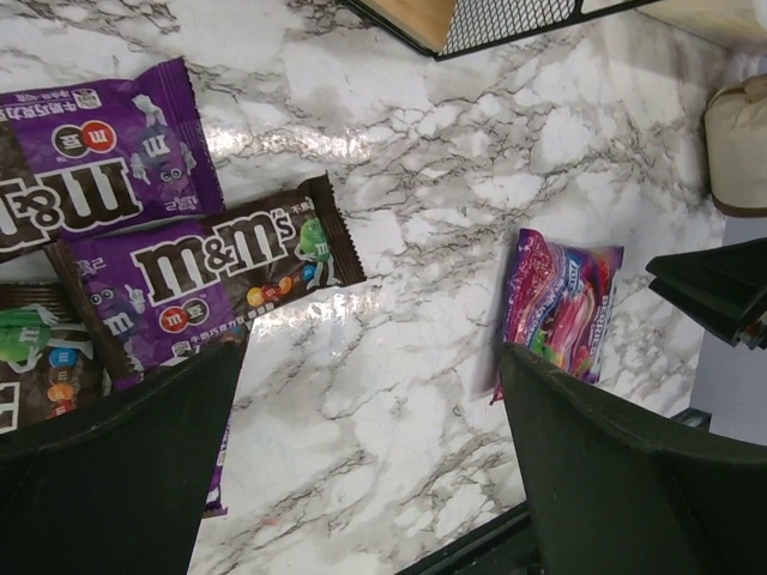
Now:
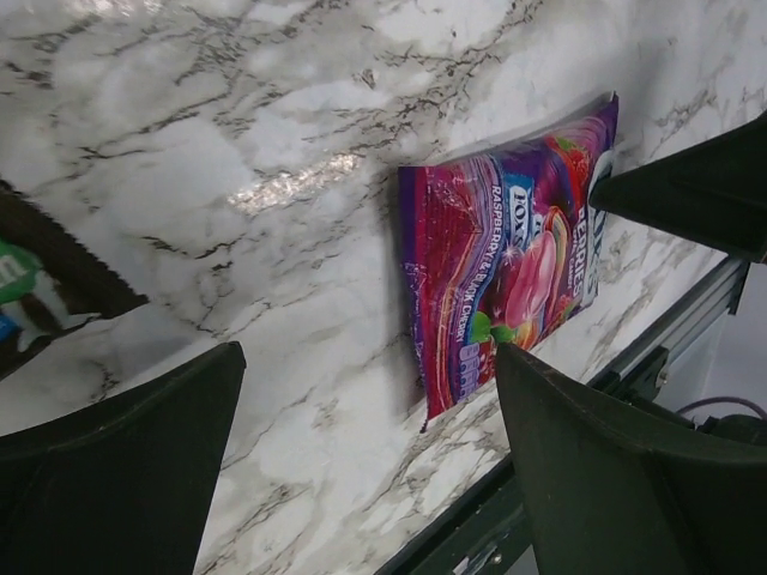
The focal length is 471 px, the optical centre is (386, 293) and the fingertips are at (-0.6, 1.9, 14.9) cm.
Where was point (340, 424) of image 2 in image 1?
[404, 419]
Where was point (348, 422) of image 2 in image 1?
[408, 420]
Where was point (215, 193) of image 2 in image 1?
[385, 247]
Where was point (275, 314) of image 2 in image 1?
[392, 324]
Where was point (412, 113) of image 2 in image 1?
[481, 233]
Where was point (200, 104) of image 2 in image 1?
[392, 204]
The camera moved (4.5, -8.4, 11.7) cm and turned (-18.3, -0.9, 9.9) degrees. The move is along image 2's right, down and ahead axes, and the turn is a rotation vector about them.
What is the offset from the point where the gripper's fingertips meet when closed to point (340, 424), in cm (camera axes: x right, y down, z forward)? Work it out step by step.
Same point in image 1: (404, 419)
Lens distortion: small
Without the rotation = (404, 419) rotated by (18.3, 0.9, -9.9) degrees = (419, 261)
Parallax in y = 261 - 424 = -163 px
Pixels from centre = 261 - 293 = -32 px
Depth = (focal length · move down - pixels from centre · move ahead) / parallax = (471 · (-8.4) - (-32) · 11.7) / (-163) = (-3956.4 - (-374.4)) / (-163) = -3582 / (-163) = 22.0 cm
Right of the camera = (x - centre x) · depth / focal length = (340 - 386) · 22.0 / 471 = -2.1 cm
Down from the camera = (y - centre y) · depth / focal length = (424 - 293) · 22.0 / 471 = 6.1 cm
From the fingertips = (right, down, depth) - fingertips = (-2.1, 6.1, 22.0) - (-0.6, 1.9, 14.9) = (-1.5, 4.2, 7.1) cm
Between the fingers? no
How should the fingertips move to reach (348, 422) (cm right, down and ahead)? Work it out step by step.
Same point in image 1: (408, 420)
Lens distortion: small
Without the rotation = (408, 420) rotated by (18.3, 0.9, -9.9) degrees = (423, 261)
Parallax in y = 261 - 422 = -161 px
Pixels from centre = 261 - 293 = -32 px
Depth = (focal length · move down - pixels from centre · move ahead) / parallax = (471 · (-8.4) - (-32) · 11.7) / (-161) = (-3956.4 - (-374.4)) / (-161) = -3582 / (-161) = 22.2 cm
Right of the camera = (x - centre x) · depth / focal length = (348 - 386) · 22.2 / 471 = -1.8 cm
Down from the camera = (y - centre y) · depth / focal length = (422 - 293) · 22.2 / 471 = 6.1 cm
From the fingertips = (right, down, depth) - fingertips = (-1.8, 6.1, 22.2) - (-0.6, 1.9, 14.9) = (-1.2, 4.2, 7.3) cm
Between the fingers? no
